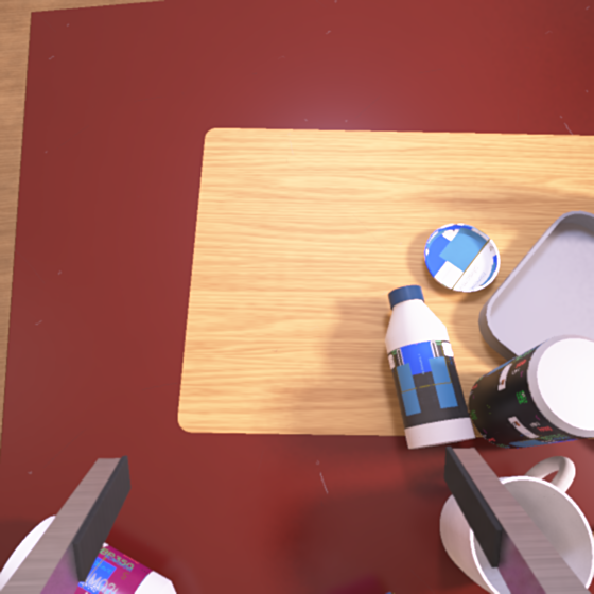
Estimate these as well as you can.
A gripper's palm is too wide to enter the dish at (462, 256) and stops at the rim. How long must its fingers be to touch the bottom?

~9 mm

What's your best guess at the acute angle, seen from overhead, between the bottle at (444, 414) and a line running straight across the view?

~81 degrees

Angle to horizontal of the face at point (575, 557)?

~89 degrees

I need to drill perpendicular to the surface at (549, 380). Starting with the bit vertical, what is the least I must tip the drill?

~0 degrees

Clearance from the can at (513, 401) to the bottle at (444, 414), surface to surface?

~10 mm

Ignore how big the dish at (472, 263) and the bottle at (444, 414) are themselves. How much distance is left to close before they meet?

~28 mm

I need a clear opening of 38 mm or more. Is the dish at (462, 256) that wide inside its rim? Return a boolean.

true

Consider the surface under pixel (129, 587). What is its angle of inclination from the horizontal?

~46 degrees

